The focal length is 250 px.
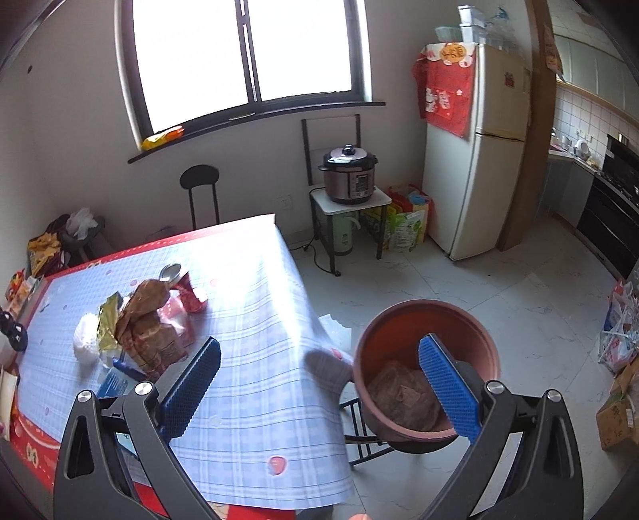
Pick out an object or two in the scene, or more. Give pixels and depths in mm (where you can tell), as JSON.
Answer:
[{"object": "brown bin", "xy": [423, 372]}, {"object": "pressure cooker", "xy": [349, 172], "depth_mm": 1111}, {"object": "fridge", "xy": [475, 160], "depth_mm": 997}, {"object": "black chair", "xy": [199, 177], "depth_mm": 1093}]

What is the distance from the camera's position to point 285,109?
45.50 inches

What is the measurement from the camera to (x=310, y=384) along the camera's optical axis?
281mm

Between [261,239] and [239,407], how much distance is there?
0.38 metres

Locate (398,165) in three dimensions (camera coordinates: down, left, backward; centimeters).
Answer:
(-70.6, -56.6, -156.4)

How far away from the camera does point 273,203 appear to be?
59.82 inches

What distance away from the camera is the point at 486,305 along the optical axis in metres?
1.19

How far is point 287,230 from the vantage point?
1.69 meters

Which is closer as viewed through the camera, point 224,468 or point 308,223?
point 224,468

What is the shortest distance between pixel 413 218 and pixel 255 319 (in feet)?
4.35

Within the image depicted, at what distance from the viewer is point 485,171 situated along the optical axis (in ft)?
3.37

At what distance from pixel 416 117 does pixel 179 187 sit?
157.9 cm

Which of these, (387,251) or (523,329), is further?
(387,251)

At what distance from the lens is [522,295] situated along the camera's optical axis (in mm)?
1181

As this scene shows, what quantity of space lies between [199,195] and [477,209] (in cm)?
165.2

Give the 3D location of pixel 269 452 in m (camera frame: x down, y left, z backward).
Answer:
(0.218, 0.057, -0.225)

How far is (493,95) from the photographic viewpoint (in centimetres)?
74.1

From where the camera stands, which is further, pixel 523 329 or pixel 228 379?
pixel 523 329
